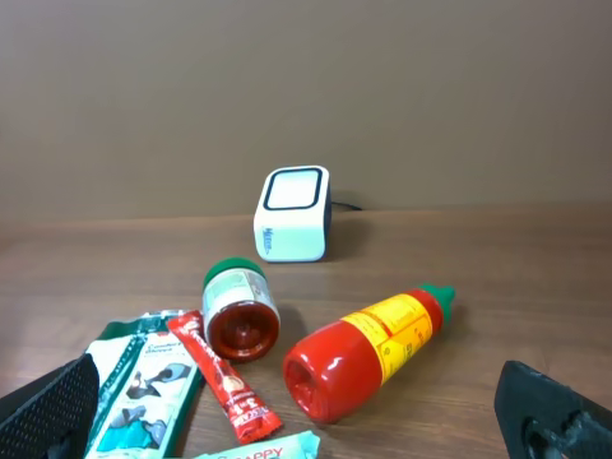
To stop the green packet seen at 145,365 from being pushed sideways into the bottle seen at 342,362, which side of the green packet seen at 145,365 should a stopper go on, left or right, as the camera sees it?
right
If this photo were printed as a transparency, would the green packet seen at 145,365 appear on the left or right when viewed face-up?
left
